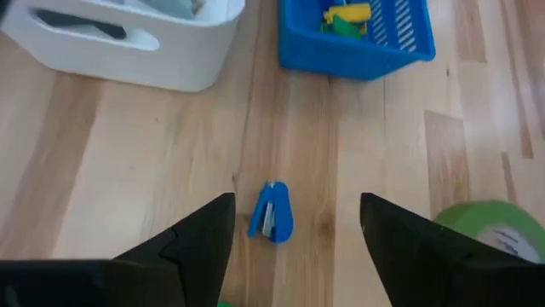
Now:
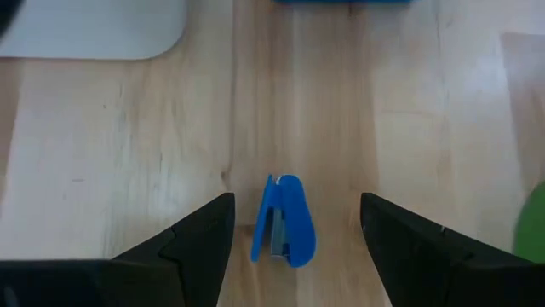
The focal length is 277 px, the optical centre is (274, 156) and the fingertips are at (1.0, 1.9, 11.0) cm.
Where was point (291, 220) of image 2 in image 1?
[279, 210]
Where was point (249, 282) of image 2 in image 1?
[243, 253]
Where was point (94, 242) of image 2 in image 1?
[137, 219]
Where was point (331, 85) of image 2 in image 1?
[312, 127]
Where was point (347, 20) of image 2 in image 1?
[327, 85]
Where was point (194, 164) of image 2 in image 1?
[214, 166]
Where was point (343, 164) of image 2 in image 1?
[315, 180]
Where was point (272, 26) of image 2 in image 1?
[277, 82]
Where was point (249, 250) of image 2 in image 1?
[245, 230]
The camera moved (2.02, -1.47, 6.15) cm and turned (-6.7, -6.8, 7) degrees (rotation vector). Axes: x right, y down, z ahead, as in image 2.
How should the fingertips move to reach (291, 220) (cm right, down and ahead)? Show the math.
Match in image 1: (279, 210)
Lens distortion: small
Corrected for the turn = (279, 210) rotated by (6.7, 6.8, -7) degrees = (316, 174)
Parallax in y = 174 - 220 = -46 px
Pixels from centre = 174 - 156 = 18 px
Depth = (focal length * move down - pixels from centre * move ahead) / parallax = (277 * (-1.47) - 18 * 6.15) / (-46) = (-407.19 - 110.7) / (-46) = -517.89 / (-46) = 11.3 cm
Right of the camera = (x - centre x) * depth / focal length = (291 - 274) * 11.3 / 277 = 0.7 cm
Down from the camera = (y - centre y) * depth / focal length = (220 - 156) * 11.3 / 277 = 2.6 cm
Offset = (right, down, depth) - fingertips = (0.7, 2.6, 11.3) - (1.0, 1.9, 11.0) = (-0.3, 0.7, 0.3) cm
Would closing now pinch that exact spot? yes
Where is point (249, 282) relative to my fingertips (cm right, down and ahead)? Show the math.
Match in image 1: (243, 253)
Lens distortion: small
Corrected for the turn = (243, 253) rotated by (6.7, 6.8, -7) degrees = (286, 219)
Parallax in y = 219 - 282 = -63 px
Pixels from centre = 219 - 156 = 63 px
Depth = (focal length * move down - pixels from centre * move ahead) / parallax = (277 * (-1.47) - 63 * 6.15) / (-63) = (-407.19 - 387.45) / (-63) = -794.64 / (-63) = 12.6 cm
Right of the camera = (x - centre x) * depth / focal length = (249 - 274) * 12.6 / 277 = -1.1 cm
Down from the camera = (y - centre y) * depth / focal length = (282 - 156) * 12.6 / 277 = 5.7 cm
Offset = (right, down, depth) - fingertips = (-1.1, 5.7, 12.6) - (1.0, 1.9, 11.0) = (-2.1, 3.8, 1.6) cm
Would closing now pinch that exact spot? no
